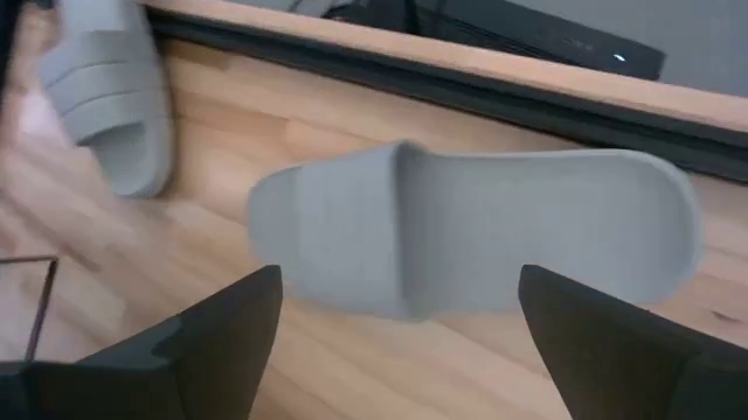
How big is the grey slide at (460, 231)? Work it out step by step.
Actual span ≈ 27.0 cm
Endpoints: (249, 231), (699, 231)
Apparent span = 699 − 249 = 450 px
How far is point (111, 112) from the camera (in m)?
0.299
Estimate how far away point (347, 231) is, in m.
0.213
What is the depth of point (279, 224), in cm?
26.9
